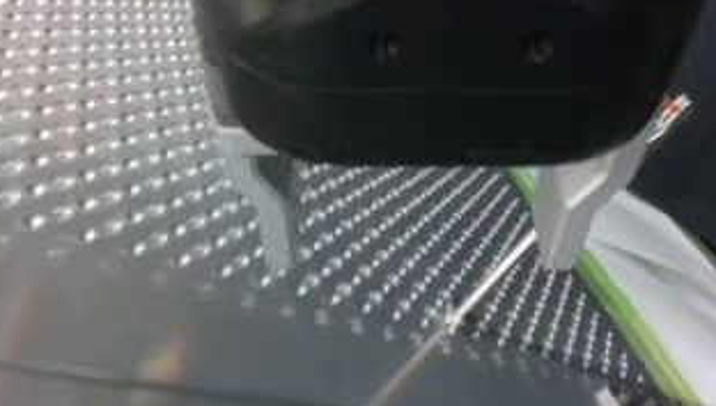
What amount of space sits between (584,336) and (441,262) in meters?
0.12

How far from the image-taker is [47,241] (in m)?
0.27

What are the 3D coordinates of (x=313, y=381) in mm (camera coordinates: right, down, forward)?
(-19, 75, 290)

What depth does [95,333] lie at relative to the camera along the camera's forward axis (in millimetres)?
245

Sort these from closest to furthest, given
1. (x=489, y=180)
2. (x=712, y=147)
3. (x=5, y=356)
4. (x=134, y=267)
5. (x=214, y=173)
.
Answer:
(x=5, y=356) → (x=134, y=267) → (x=214, y=173) → (x=489, y=180) → (x=712, y=147)

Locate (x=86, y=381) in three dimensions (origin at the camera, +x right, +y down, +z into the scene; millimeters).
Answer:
(-88, 58, 228)

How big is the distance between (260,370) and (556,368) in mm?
221

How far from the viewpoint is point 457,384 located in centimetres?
34.9

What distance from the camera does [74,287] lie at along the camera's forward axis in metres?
0.26

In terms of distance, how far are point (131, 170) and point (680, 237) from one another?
830 mm

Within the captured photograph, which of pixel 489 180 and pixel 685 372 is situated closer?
pixel 685 372

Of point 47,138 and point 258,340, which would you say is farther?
point 47,138

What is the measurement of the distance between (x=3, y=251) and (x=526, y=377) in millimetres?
276

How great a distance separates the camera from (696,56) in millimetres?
955

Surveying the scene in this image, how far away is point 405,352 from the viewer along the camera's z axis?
34.4cm

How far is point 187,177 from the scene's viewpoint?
1.163 ft

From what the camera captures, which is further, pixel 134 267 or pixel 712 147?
pixel 712 147

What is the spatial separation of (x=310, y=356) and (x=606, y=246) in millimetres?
471

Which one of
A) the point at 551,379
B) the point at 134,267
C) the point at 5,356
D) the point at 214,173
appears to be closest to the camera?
the point at 5,356

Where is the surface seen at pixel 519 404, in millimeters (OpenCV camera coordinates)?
(86, 107, 368)

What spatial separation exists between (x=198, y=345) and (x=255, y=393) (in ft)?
0.10

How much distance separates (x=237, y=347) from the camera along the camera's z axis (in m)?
0.28

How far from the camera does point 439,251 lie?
456 millimetres
